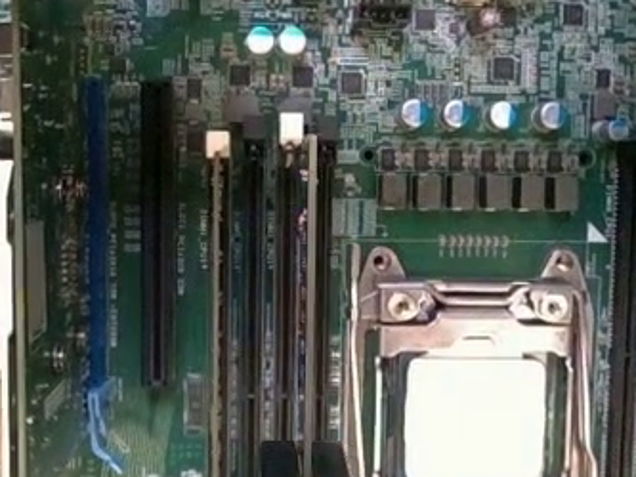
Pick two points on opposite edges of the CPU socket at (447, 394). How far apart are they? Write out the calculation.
Actual size ≈ 7.6 cm
Endpoints: (344, 394), (589, 394)
Apparent size = 589 - 344 = 245 px
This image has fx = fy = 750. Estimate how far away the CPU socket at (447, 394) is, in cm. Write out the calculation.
Distance from the camera = focal length × actual size / apparent size = 750 × 7.6 / 245 = 23.3 cm
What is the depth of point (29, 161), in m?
0.161
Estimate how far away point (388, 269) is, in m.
0.228
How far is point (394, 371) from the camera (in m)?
0.227
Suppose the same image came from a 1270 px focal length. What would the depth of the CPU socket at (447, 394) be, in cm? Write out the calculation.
Distance from the camera = focal length × actual size / apparent size = 1270 × 7.6 / 245 = 39.4 cm
